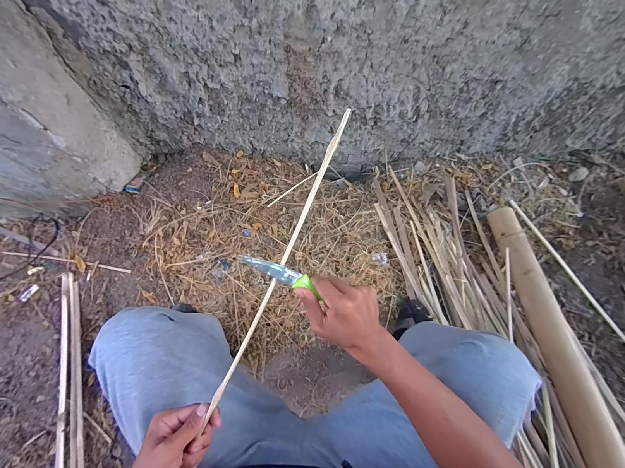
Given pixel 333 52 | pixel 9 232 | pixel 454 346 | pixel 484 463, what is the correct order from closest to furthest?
pixel 484 463 → pixel 454 346 → pixel 333 52 → pixel 9 232

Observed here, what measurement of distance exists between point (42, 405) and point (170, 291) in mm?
447

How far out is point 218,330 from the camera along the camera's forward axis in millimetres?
718

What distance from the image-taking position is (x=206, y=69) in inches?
30.44

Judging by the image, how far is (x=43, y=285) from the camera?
0.900 metres

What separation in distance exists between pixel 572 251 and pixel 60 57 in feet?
5.527

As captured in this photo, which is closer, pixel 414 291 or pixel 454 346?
pixel 454 346

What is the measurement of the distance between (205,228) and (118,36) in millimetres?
573

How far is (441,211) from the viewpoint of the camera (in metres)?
0.969

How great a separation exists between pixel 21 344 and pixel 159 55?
0.990 m

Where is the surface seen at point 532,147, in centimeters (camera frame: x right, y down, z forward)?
(84.8, -33.2, 101.6)

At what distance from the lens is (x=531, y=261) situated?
0.801 metres

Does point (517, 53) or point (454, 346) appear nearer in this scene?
point (454, 346)

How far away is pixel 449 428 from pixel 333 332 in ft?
0.584

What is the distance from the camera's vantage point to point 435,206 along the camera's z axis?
98.0 cm

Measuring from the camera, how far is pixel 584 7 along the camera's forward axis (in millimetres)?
613

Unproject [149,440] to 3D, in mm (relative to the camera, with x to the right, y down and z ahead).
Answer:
(-200, 253, 323)

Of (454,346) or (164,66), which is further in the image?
(164,66)

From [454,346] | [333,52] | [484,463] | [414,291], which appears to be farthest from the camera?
[414,291]

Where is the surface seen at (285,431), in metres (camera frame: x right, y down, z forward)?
(-0.049, 0.368, 0.491)

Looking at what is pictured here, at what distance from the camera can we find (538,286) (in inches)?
30.32

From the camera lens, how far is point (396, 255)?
0.931 metres

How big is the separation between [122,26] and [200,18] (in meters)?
0.202
